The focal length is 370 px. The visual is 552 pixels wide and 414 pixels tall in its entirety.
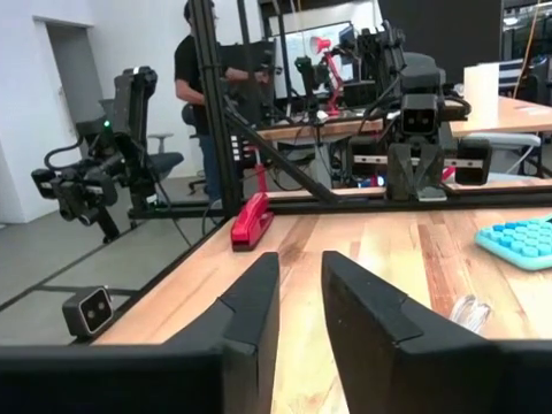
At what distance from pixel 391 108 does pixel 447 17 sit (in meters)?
2.802

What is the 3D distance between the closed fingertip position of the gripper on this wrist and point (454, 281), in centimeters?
42.9

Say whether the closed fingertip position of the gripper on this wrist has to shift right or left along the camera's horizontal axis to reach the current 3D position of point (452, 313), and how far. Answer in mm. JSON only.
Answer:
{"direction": "right", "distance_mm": 175}

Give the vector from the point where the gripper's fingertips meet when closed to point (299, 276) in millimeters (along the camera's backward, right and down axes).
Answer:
(-426, 23, 80)

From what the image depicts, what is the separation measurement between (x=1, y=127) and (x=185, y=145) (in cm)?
175.7

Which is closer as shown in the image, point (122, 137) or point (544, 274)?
point (544, 274)

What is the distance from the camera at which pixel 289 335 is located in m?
0.412

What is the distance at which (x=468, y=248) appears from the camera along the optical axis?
550 millimetres

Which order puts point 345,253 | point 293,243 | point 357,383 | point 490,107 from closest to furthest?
point 357,383 < point 345,253 < point 293,243 < point 490,107

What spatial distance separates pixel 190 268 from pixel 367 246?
0.285 metres

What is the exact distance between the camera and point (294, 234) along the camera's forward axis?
68.7cm

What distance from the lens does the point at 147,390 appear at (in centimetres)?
3.5

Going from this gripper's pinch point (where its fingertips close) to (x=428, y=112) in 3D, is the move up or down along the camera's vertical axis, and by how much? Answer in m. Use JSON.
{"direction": "up", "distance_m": 0.144}

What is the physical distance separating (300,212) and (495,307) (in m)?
0.433

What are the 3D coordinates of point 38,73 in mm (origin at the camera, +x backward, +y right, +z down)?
(-3881, -2476, -1398)

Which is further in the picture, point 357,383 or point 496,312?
point 496,312

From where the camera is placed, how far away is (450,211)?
70.7cm

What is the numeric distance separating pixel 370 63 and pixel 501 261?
0.470 meters

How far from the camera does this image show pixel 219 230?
0.758 m

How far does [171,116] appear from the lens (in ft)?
14.174

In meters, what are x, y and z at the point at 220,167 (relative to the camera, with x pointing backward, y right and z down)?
(-0.801, -0.118, -0.084)

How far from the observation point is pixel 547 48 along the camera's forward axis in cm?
399.8

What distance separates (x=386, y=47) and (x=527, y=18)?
14.353 feet

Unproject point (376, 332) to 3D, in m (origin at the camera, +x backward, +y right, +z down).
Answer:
(-0.069, 0.019, 0.023)

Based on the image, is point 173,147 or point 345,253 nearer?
point 345,253

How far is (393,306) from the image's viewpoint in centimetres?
7.2

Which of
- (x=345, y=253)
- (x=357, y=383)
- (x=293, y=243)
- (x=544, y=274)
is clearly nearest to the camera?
(x=357, y=383)
